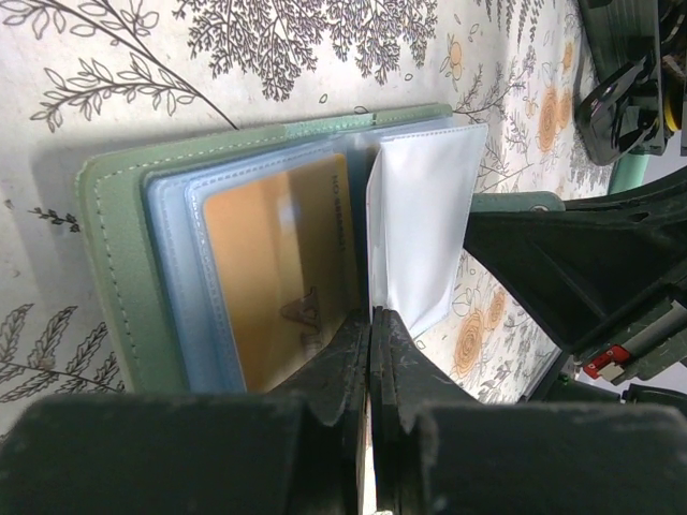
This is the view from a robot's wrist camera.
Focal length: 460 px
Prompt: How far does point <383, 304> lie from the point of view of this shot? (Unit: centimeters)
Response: Approx. 17.8 cm

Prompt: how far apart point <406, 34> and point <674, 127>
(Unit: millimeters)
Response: Approx. 421 mm

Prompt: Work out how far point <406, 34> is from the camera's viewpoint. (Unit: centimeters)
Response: Approx. 17.3 cm

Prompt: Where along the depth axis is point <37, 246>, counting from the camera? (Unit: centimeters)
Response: Approx. 9.4 cm

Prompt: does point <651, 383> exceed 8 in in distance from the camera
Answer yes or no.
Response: Yes

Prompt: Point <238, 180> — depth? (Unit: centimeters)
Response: Approx. 11.7 cm

